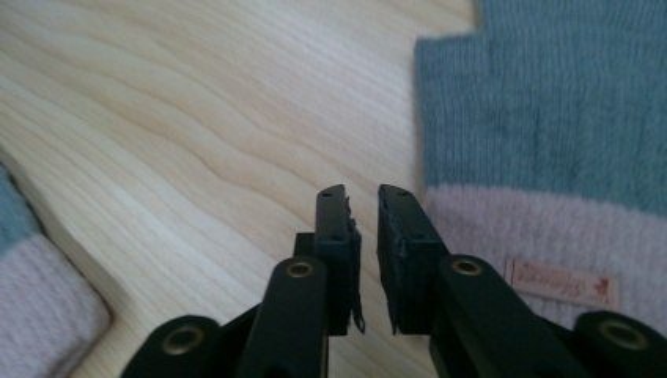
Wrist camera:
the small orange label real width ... 1 cm
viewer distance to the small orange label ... 12 cm
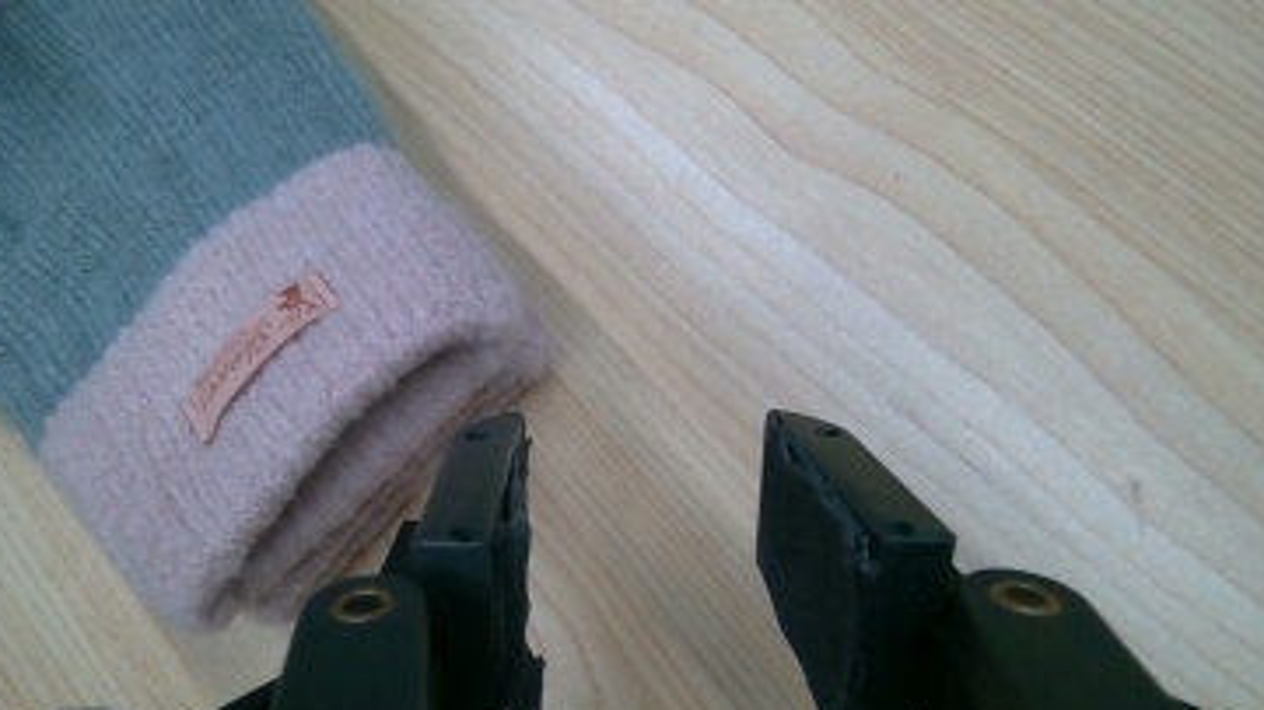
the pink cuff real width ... 8 cm
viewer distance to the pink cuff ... 11 cm
